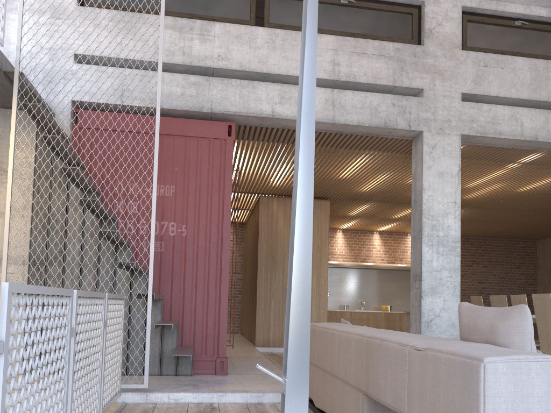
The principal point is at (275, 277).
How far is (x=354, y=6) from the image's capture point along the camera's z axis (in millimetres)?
6142

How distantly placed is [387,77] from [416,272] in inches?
100

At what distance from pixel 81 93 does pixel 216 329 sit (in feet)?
10.4

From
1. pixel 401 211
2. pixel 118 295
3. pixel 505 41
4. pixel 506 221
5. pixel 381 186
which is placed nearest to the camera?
pixel 118 295

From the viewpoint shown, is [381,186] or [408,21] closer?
[408,21]

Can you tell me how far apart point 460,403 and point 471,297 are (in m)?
6.06

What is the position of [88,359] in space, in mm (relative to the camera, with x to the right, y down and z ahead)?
(-1241, 544, 3131)

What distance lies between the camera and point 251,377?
5.53 meters

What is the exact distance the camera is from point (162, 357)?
5459 mm

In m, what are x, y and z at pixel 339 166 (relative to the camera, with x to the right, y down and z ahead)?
(1.05, -1.82, 7.74)

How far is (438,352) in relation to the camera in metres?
2.04

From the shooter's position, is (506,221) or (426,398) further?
(506,221)

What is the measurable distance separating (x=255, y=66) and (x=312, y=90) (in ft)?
14.2

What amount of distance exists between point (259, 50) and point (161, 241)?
8.67 ft

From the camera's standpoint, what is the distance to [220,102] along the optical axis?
18.8 ft

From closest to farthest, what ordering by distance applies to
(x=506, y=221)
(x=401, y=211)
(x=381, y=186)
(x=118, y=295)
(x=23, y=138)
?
(x=118, y=295), (x=23, y=138), (x=381, y=186), (x=401, y=211), (x=506, y=221)

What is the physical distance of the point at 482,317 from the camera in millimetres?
2295

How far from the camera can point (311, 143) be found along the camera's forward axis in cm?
188

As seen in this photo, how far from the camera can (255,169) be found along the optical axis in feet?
26.4

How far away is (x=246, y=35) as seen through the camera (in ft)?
19.1

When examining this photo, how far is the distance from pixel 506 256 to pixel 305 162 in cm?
1479

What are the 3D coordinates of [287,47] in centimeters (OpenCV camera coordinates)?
(15, -287, 588)
